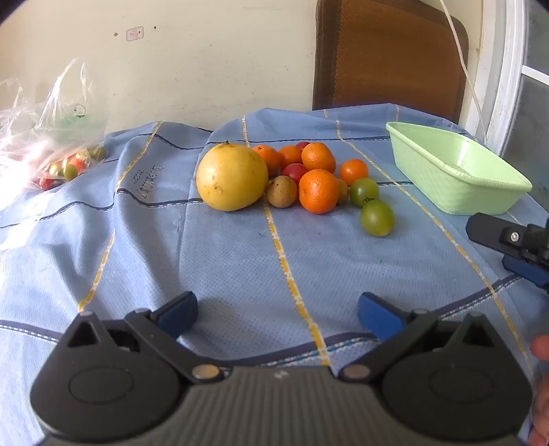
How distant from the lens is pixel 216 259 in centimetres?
17.6

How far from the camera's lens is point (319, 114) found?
416 millimetres

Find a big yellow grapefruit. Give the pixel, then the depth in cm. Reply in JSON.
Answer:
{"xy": [231, 176], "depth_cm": 19.4}

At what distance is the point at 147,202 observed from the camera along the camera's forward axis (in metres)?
0.228

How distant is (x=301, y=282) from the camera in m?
0.162

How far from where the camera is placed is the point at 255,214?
0.216 m

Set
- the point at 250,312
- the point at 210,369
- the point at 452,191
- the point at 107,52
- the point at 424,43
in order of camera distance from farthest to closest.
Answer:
the point at 424,43 > the point at 107,52 > the point at 452,191 > the point at 250,312 > the point at 210,369

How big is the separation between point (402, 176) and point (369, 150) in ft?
0.267

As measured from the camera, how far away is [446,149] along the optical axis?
1.064 feet

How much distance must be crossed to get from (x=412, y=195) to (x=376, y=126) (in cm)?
20.1

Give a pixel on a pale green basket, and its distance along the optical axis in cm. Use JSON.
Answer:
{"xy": [456, 171], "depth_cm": 18.2}

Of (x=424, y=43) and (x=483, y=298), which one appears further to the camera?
(x=424, y=43)

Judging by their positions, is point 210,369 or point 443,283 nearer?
point 210,369

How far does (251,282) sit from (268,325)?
0.034 meters

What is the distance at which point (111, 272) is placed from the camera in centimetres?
16.0

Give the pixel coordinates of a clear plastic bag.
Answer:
(45, 137)

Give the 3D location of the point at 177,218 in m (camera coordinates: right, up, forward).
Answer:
(-0.090, 0.015, 0.211)

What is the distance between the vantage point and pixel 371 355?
2.57 inches

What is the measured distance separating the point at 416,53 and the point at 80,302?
60.9cm

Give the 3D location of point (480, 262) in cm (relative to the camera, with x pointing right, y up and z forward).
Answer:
(17.4, -2.3, 17.3)
